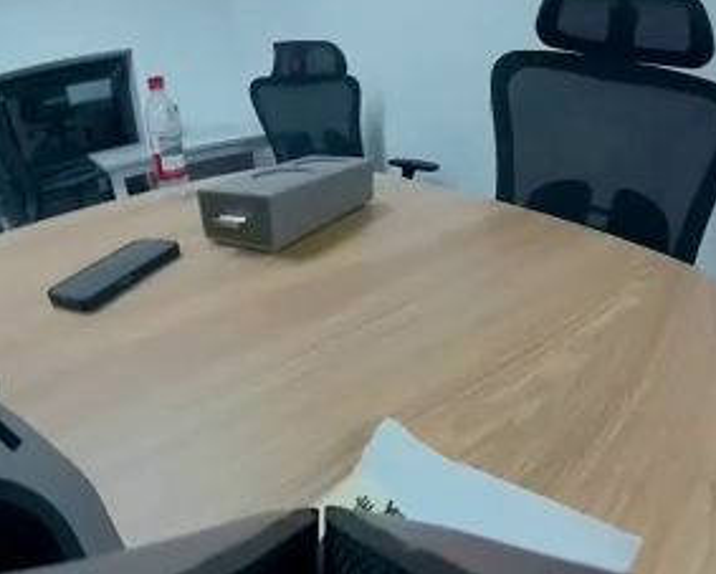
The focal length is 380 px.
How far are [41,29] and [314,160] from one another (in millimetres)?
2531

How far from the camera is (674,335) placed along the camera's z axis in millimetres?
282

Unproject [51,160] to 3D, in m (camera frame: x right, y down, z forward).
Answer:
(-1.964, -0.884, 2.021)

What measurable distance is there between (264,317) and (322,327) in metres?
0.052

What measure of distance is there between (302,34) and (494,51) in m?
1.148

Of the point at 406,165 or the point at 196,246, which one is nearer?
the point at 196,246

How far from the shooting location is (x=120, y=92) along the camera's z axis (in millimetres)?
2134

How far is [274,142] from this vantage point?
59.27 inches

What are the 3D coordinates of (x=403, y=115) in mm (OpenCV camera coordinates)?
(212, -779, 1684)

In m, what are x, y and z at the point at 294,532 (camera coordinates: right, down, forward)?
(-0.016, 0.063, 0.086)

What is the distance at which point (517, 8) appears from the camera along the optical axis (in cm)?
117.1

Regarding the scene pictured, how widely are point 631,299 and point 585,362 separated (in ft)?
0.456

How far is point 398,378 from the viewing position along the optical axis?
0.783 feet

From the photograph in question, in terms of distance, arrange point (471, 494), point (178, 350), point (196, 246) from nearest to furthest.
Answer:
point (471, 494), point (178, 350), point (196, 246)

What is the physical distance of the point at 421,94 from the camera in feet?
5.208

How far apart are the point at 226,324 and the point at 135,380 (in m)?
0.085

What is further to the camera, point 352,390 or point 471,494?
point 352,390

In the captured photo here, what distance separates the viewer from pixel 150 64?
212.4 centimetres

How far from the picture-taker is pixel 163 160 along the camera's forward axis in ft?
2.220

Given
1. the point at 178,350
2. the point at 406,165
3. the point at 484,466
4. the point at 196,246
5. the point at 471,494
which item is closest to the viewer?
the point at 471,494

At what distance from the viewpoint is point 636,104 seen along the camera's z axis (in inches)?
26.18

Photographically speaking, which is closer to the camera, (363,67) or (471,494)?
(471,494)

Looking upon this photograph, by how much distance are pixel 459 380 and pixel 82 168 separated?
2610 millimetres
